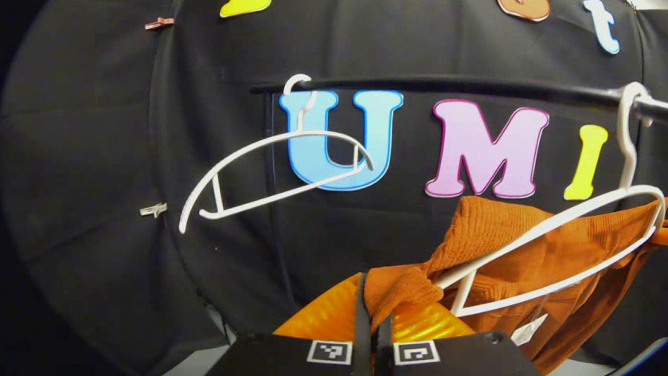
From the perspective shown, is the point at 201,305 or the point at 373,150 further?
the point at 201,305

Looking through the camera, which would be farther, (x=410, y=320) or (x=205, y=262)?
(x=205, y=262)

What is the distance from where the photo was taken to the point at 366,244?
2.526 feet

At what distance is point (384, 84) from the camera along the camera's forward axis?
0.235 metres

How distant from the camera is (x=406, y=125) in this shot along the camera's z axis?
2.017 ft

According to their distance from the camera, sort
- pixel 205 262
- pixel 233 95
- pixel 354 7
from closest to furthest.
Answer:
pixel 354 7 → pixel 233 95 → pixel 205 262

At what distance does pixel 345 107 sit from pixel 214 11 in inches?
23.44

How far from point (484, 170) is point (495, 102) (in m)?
0.218

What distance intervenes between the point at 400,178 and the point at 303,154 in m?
0.273

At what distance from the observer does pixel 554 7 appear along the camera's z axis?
355 mm

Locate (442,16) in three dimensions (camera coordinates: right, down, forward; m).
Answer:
(0.278, -0.526, 0.493)

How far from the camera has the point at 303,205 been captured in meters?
0.746

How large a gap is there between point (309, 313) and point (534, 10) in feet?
3.085

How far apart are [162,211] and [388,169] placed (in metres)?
0.805

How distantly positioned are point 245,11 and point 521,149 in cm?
95.0

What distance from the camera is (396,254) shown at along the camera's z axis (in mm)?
767

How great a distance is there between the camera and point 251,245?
0.853m

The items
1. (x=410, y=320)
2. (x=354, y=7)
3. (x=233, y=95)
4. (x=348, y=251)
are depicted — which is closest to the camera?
(x=410, y=320)

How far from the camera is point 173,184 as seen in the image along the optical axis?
0.800 metres

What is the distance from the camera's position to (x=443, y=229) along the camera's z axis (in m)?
0.705

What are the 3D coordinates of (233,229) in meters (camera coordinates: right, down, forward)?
(-0.353, 0.168, 0.834)

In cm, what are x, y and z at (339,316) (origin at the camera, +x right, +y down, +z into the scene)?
(0.0, 6.3, 9.7)

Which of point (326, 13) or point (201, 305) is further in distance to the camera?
point (201, 305)
